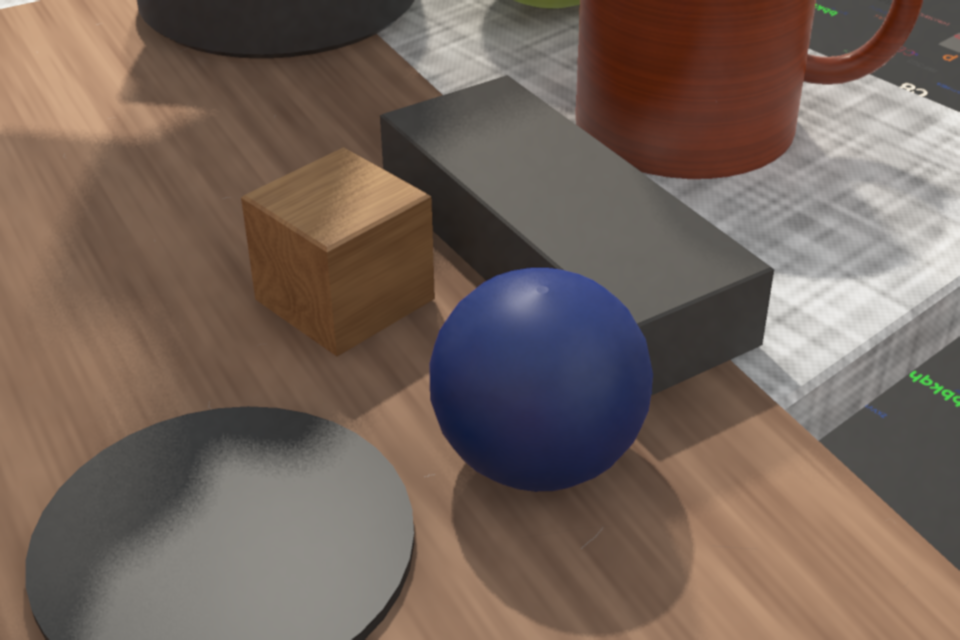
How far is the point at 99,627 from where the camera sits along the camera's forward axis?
312 millimetres

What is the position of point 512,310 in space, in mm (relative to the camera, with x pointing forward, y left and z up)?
(321, -8, 2)

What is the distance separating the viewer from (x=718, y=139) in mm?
460

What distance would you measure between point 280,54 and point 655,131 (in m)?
0.165

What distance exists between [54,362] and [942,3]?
92.48 inches

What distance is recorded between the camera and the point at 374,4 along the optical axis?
1.787ft

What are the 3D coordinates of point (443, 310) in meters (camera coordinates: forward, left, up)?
(0.411, 0.011, 0.003)

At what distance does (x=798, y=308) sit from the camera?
41.2cm

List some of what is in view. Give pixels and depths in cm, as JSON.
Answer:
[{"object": "block", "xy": [578, 220], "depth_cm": 39.7}, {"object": "cube", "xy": [340, 249], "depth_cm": 37.3}]

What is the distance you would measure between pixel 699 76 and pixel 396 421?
0.532 feet

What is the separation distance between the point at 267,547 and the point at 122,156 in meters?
0.206

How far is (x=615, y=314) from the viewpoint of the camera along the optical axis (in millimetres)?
327

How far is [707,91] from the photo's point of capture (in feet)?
1.471

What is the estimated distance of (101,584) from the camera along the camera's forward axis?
1.056 feet

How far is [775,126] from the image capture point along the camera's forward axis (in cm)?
46.8

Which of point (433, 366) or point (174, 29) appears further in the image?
point (174, 29)

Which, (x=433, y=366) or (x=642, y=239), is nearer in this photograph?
(x=433, y=366)

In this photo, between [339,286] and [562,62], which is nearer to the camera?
[339,286]
